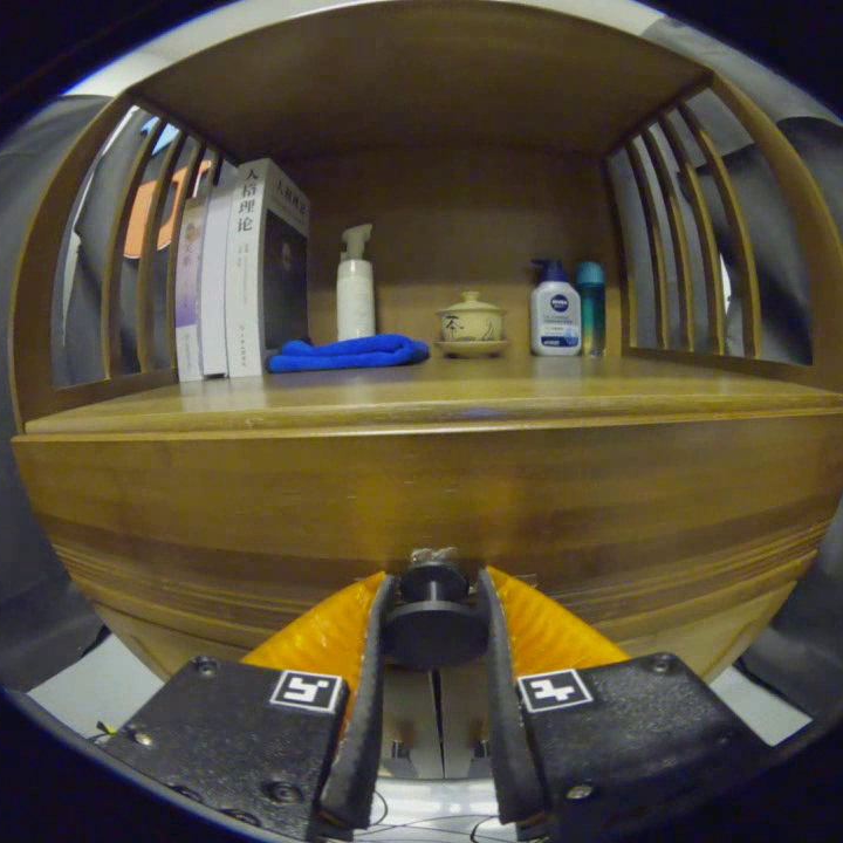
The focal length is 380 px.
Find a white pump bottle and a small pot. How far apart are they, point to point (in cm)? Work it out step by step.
White pump bottle: pixel (356, 273), depth: about 42.3 cm
Small pot: pixel (471, 320), depth: about 41.3 cm
Offset across the image: about 16.0 cm
Depth offset = 42.3 - 41.3 = 1.0 cm
Total distance = sqrt(offset across the image^2 + depth offset^2) = sqrt(16.0^2 + 1.0^2) = 16.0 cm
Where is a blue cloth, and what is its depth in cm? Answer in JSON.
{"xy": [388, 349], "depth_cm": 35.2}
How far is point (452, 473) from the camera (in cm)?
12.6
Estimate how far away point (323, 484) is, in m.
0.126
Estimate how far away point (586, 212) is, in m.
0.467
